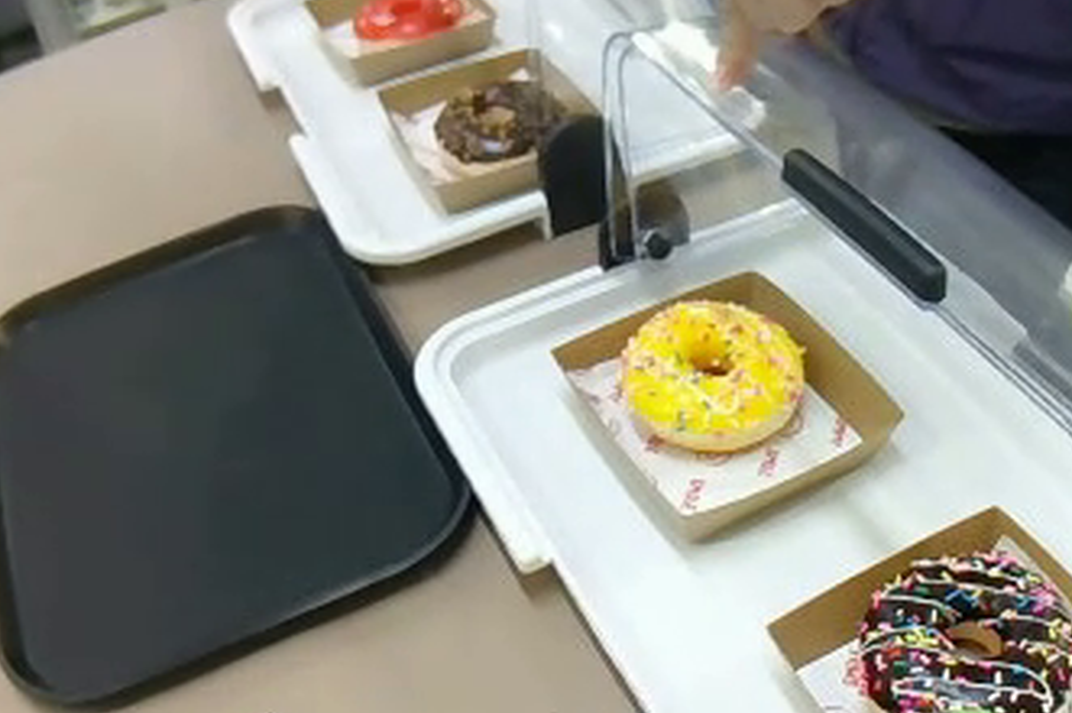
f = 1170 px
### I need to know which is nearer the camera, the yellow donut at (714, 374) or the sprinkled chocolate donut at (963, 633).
sprinkled chocolate donut

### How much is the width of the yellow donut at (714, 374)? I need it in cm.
9.0

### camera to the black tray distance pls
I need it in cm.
61.2

